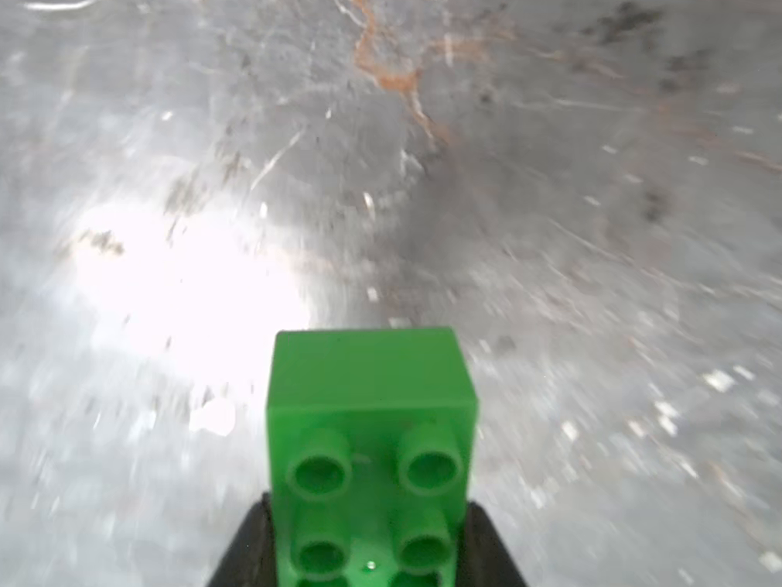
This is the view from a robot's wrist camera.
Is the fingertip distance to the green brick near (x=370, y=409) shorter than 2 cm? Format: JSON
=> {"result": false}
